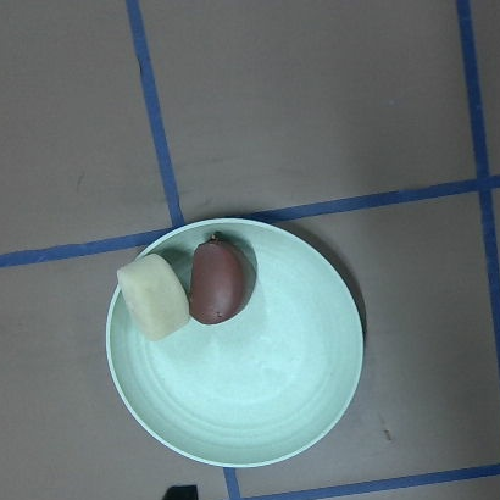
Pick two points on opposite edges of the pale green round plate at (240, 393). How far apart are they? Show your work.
True size ≈ 20.1 cm
Edges: (106, 342), (362, 342)
Apparent size = 362 - 106 = 256 px
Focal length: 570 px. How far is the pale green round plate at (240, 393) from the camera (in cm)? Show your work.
Distance from the camera = focal length * true size / apparent size = 570 * 20.1 / 256 = 44.8 cm
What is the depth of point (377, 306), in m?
0.461
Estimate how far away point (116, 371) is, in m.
0.446
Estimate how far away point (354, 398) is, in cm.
47.6
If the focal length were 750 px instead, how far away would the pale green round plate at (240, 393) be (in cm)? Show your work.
Distance from the camera = focal length * true size / apparent size = 750 * 20.1 / 256 = 58.9 cm
